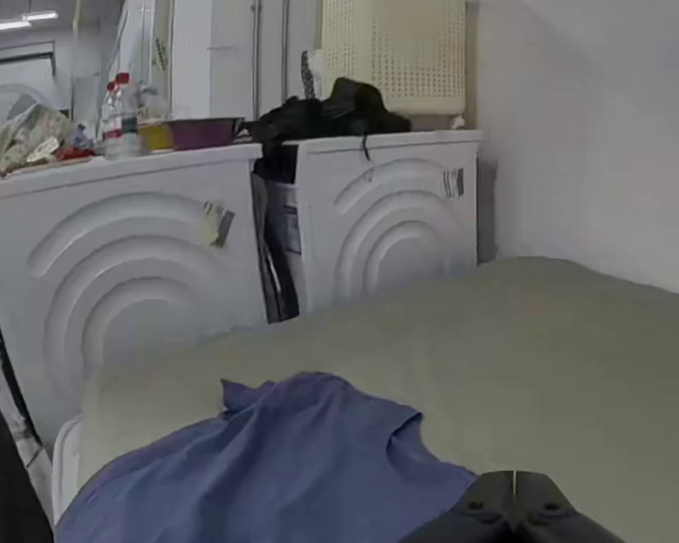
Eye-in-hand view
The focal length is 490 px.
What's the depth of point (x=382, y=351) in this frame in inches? 31.6 inches
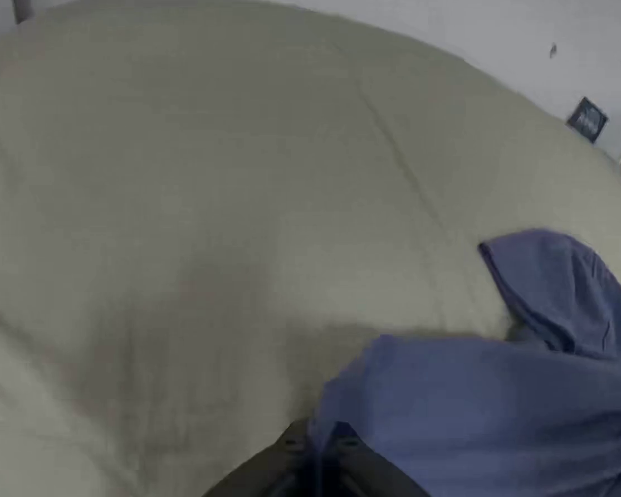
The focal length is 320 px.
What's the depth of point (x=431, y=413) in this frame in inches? 6.0 inches
